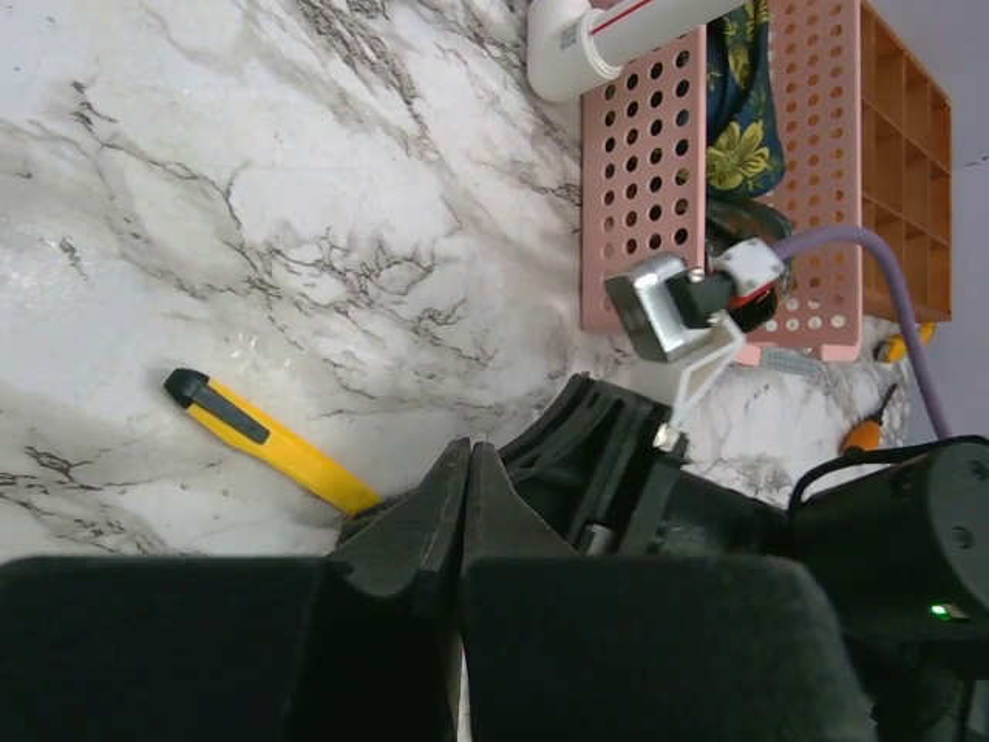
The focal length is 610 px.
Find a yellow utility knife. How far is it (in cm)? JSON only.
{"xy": [224, 413], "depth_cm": 21.5}
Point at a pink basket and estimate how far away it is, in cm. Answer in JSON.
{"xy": [643, 119], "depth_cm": 31.7}
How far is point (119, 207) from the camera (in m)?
0.205
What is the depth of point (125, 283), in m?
0.206
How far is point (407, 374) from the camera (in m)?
0.279
